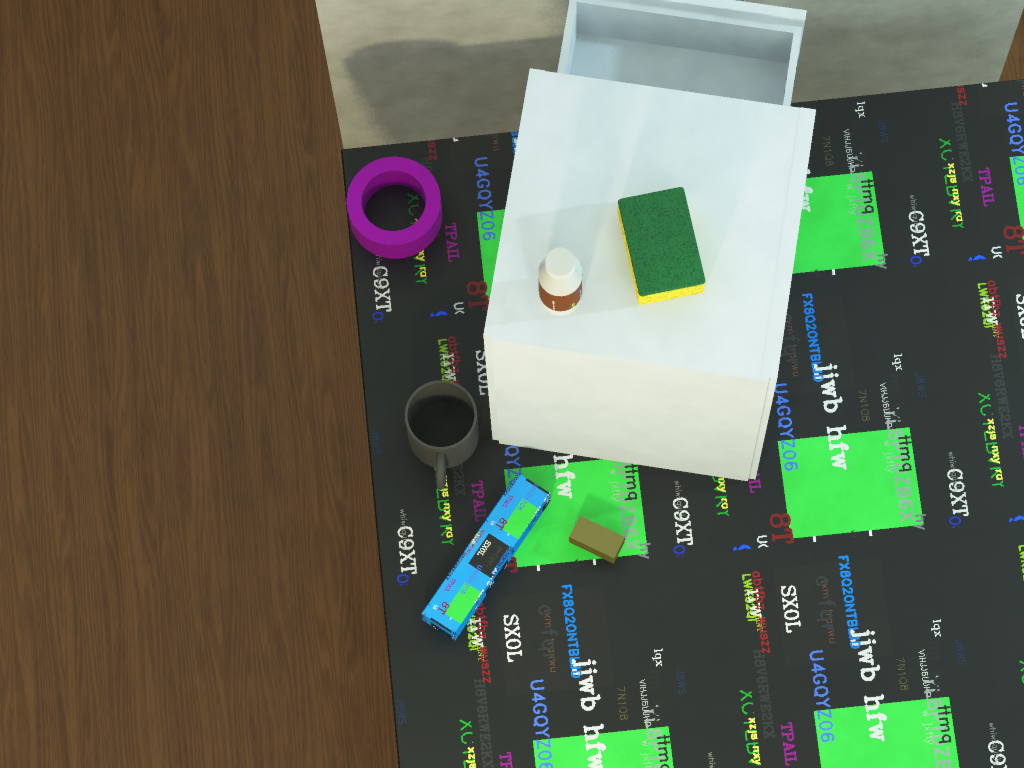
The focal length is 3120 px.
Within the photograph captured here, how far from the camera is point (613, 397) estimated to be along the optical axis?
337.6 centimetres

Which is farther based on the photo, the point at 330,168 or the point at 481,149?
the point at 330,168

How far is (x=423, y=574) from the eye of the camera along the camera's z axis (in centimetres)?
358.2

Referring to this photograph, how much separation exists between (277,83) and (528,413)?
131.3cm

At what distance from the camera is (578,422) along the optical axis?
3490 millimetres

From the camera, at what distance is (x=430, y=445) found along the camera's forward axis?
11.887 ft

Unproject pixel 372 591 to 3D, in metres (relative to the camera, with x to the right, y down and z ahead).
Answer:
(-0.198, 0.294, 4.423)

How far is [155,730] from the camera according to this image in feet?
14.338

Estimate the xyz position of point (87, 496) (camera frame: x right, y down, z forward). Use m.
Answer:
(-0.609, 0.161, 4.471)

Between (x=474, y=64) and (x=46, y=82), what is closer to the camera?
(x=474, y=64)

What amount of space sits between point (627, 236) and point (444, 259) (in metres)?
0.495

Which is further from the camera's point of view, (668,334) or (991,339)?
(991,339)

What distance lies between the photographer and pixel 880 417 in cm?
362.7

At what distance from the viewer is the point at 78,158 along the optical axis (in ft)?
15.169

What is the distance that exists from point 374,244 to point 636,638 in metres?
0.556

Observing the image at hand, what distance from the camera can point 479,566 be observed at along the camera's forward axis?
11.636 feet

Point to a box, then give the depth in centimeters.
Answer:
(486, 556), 355.0 centimeters

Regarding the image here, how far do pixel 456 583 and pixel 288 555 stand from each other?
93.5cm
